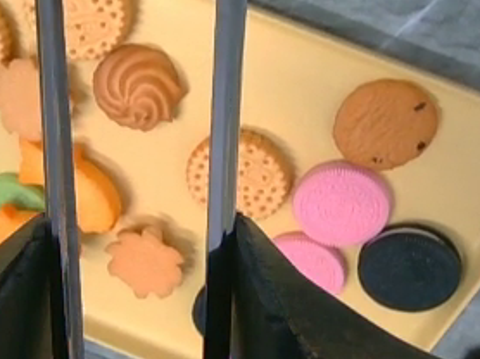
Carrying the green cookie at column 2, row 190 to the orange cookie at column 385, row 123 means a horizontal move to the right in the frame.
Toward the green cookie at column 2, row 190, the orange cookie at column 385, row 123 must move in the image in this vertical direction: down.
